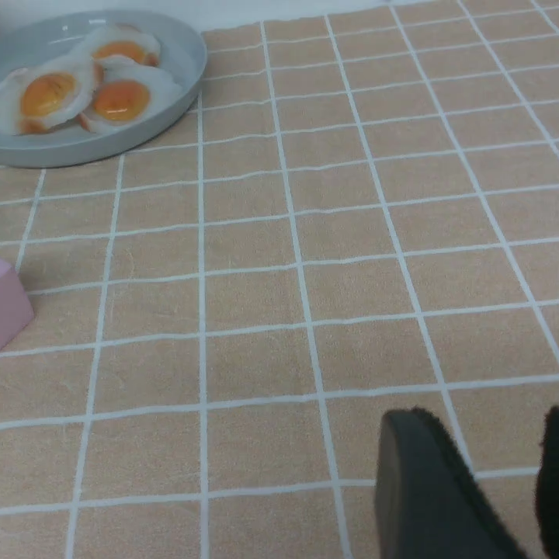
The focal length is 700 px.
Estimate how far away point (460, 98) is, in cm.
42.7
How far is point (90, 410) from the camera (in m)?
0.294
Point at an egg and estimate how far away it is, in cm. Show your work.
Position in the image: (139, 90)
Edge pixels: (80, 114), (171, 76)
Size in the image = sqrt((171 - 80)^2 + (114 - 76)^2) = 99 px
Physical size: about 6.7 cm
Distance = focal length * physical size / size in the image = 700 * 6.7 / 99 = 47.4 cm
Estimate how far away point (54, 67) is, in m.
0.477
